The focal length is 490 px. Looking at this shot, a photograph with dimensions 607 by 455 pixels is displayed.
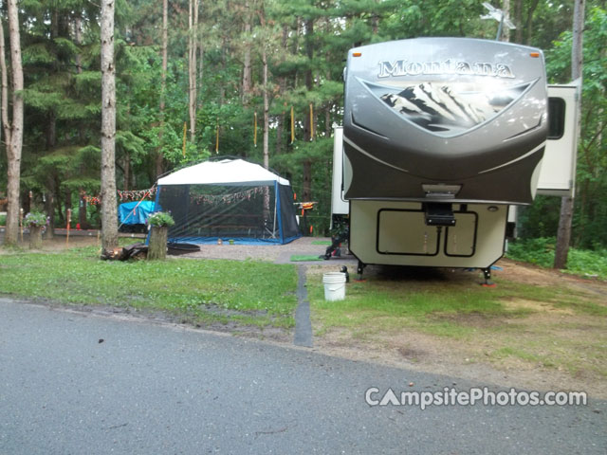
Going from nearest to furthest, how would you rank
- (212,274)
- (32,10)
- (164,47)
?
(212,274)
(32,10)
(164,47)

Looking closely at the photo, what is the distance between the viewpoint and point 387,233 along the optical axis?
25.0ft

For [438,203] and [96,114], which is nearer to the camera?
[438,203]

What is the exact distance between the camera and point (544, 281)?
30.3 ft

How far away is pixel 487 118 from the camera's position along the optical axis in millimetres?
5574

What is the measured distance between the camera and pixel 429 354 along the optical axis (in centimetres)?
469

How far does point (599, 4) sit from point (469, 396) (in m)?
19.6

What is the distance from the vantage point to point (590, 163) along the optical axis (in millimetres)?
14453

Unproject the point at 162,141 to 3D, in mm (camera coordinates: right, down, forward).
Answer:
(-6593, -4018, 22906)

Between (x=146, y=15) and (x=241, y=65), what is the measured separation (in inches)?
243

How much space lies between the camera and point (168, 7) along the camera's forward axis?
28.6m

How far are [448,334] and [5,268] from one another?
8.81 meters

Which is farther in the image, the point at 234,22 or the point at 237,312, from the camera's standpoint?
the point at 234,22

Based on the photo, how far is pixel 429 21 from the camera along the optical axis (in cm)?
1756

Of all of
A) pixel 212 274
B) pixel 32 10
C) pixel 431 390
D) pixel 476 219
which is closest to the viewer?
pixel 431 390

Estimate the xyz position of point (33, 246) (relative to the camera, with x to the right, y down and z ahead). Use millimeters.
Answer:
(-7776, 560, 14102)

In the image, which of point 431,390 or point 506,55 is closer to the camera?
point 431,390

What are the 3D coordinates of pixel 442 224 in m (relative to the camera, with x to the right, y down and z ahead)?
(1.73, -0.04, 6.11)

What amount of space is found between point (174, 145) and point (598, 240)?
1755 centimetres

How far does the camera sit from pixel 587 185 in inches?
590

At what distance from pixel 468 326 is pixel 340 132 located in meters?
4.99

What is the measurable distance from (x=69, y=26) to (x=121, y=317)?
15.7m

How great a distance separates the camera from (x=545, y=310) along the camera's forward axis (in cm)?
654
